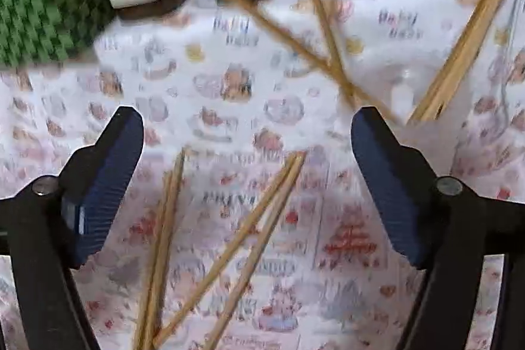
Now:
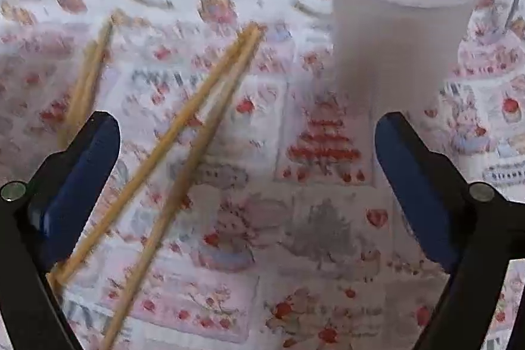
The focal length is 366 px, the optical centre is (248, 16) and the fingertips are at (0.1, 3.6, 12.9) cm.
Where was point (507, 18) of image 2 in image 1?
[506, 116]
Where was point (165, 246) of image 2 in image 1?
[234, 317]
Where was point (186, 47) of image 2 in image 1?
[245, 173]
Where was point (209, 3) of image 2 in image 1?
[260, 137]
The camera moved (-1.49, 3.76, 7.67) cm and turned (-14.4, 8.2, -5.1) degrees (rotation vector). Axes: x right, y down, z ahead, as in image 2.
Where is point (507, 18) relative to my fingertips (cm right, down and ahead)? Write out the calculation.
In image 1: (506, 116)
Lens distortion: too large to triangulate
Depth by eye: about 24.3 cm
Right of the camera: about 21.0 cm
Down from the camera: about 0.2 cm
Offset = (right, down, depth) - fingertips = (21.0, 0.2, 24.3) - (0.1, 3.6, 12.9) = (20.9, -3.4, 11.4) cm
Would closing now pinch that exact spot? no
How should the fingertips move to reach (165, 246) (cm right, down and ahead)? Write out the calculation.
In image 1: (234, 317)
Lens distortion: too large to triangulate
Depth by eye: about 15.1 cm
Right of the camera: about -4.1 cm
Down from the camera: about 11.3 cm
Offset = (right, down, depth) - fingertips = (-4.1, 11.3, 15.1) - (0.1, 3.6, 12.9) = (-4.2, 7.7, 2.2) cm
Would closing now pinch that exact spot? no
